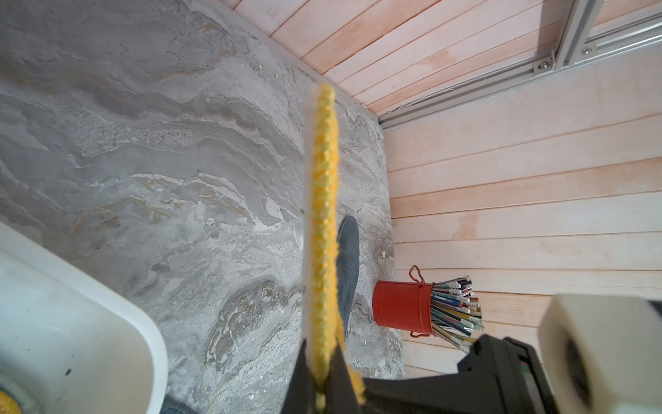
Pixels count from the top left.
What's the depth to the surface at (101, 111) in inches? Round it.
7
Based on this photo, what's the distance between the surface at (63, 148) and the surface at (272, 289) in inches? Round it.
9
Work out how far the surface at (333, 316) is from the camera's viewpoint. (in inches) Round it.
3
How far off is the surface at (272, 289) from whoever took this picture in inches? Round it.
12
Can you measure the surface at (565, 165) to the surface at (539, 277) in inches? Round it.
9
Please determine whether the surface at (565, 165) is closer to the camera than the surface at (63, 148). (yes/no)
no
